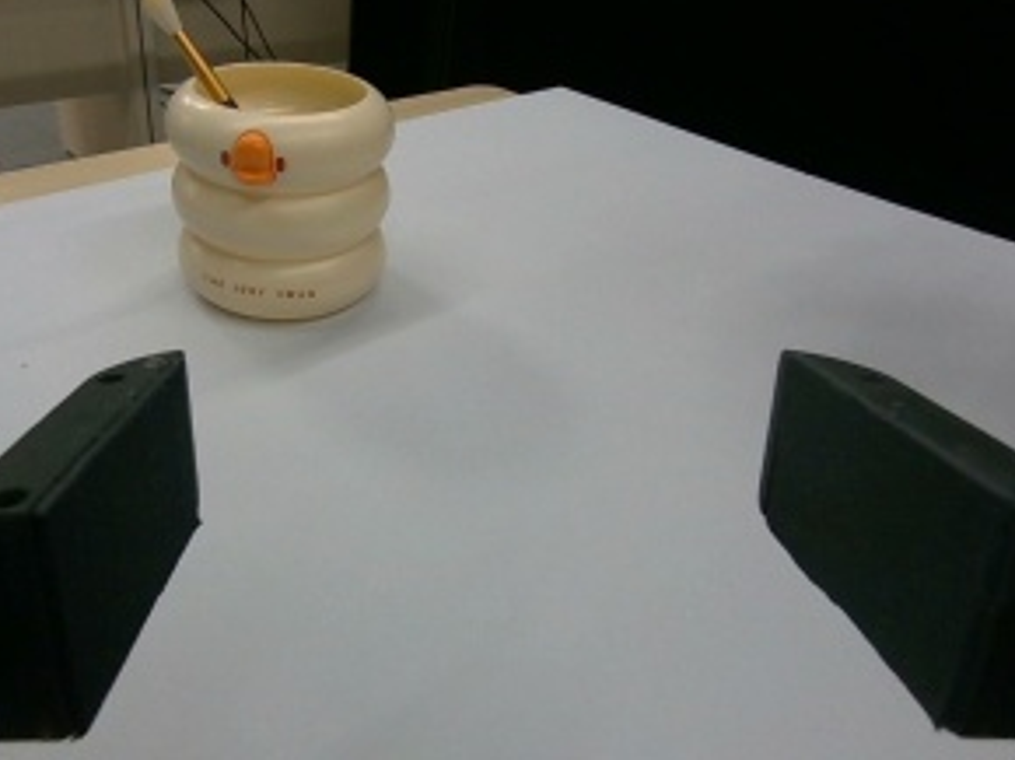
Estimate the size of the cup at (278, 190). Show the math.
Physical size ≈ 9.7 cm
Endpoints: (173, 190), (386, 190)
Size in the image = 386 − 173 = 213 px
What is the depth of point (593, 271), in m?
0.433
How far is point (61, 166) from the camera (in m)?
0.543
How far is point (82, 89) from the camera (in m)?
1.603
